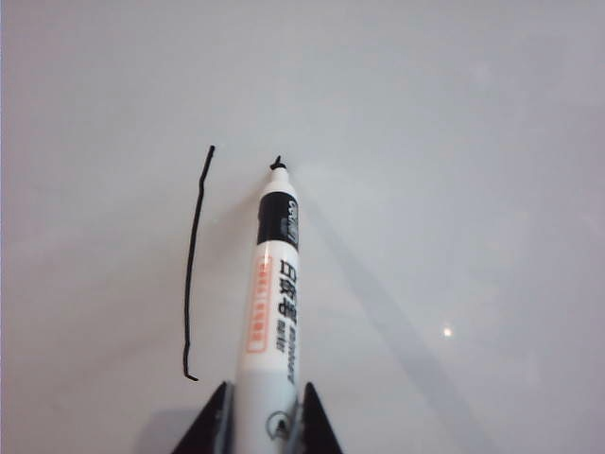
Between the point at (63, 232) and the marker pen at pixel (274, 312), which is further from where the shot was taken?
The point at (63, 232) is more distant.
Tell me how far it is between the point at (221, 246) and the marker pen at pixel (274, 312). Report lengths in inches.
Roughly 4.0 inches in a straight line.
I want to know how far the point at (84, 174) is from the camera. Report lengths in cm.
Close to 21.5 centimetres.
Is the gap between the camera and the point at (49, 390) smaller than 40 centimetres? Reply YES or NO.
YES
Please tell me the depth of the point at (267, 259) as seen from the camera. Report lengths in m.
0.126 metres or so.
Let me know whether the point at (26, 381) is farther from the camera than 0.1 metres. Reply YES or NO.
YES
